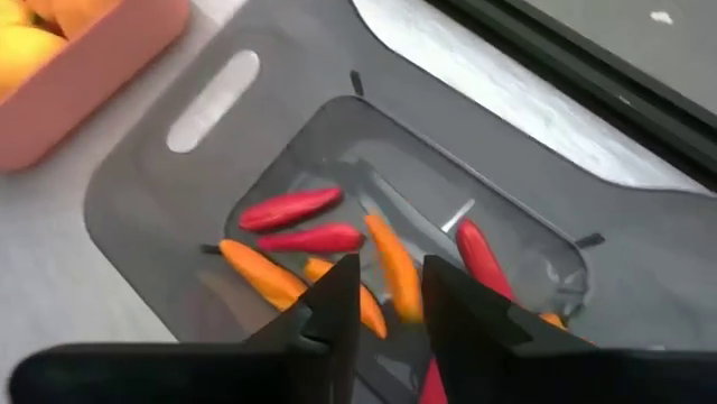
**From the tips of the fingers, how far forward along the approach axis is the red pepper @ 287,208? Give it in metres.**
0.090 metres

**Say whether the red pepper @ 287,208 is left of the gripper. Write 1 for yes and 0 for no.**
1

